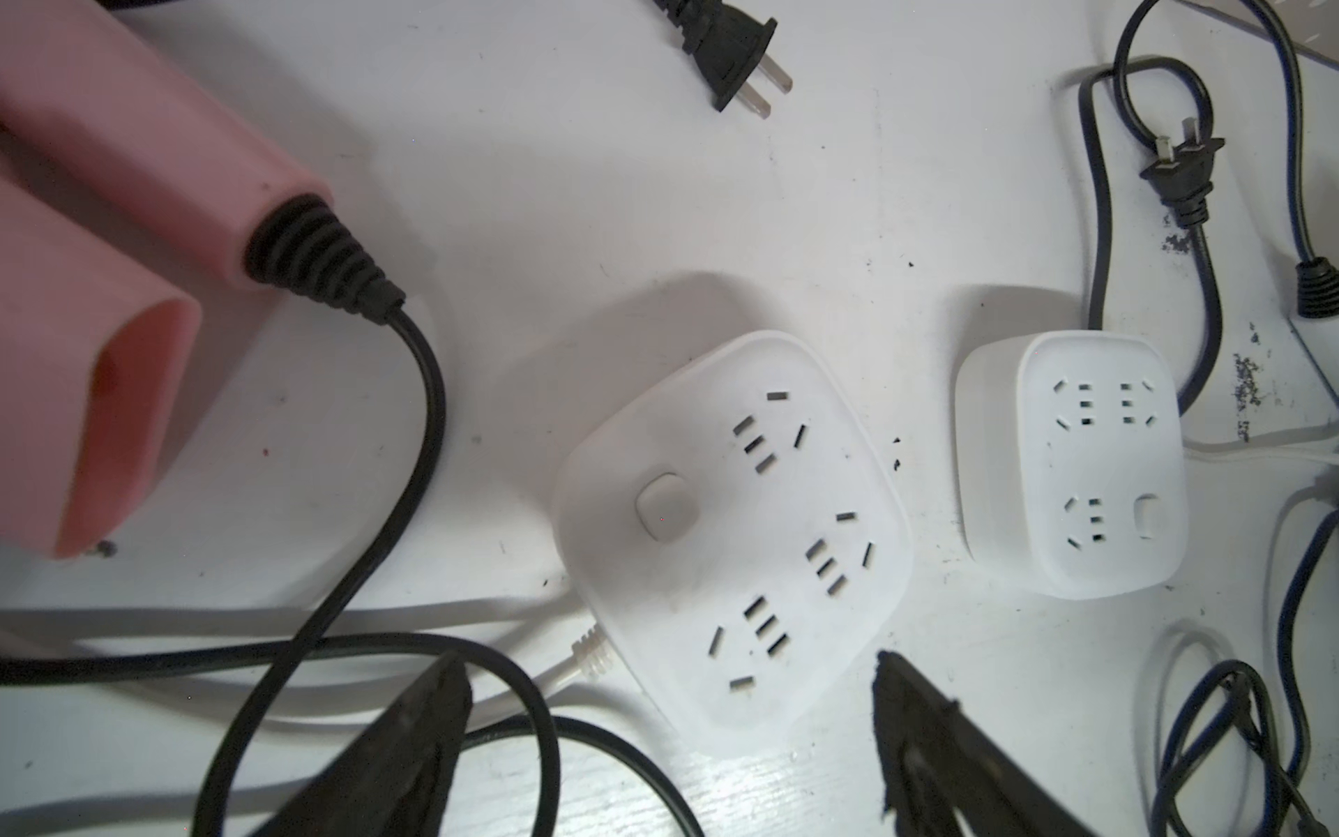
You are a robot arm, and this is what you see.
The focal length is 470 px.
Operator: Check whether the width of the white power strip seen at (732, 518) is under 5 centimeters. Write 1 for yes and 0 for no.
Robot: 0
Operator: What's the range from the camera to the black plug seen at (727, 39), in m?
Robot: It's 0.159 meters away.
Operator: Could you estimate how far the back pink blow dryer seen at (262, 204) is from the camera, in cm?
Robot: Roughly 10.6 centimeters from the viewpoint.
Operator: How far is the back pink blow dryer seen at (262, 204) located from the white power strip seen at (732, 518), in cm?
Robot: Around 13.5 centimeters, point to point.
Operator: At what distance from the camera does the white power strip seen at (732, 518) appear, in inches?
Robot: That's 5.3 inches.
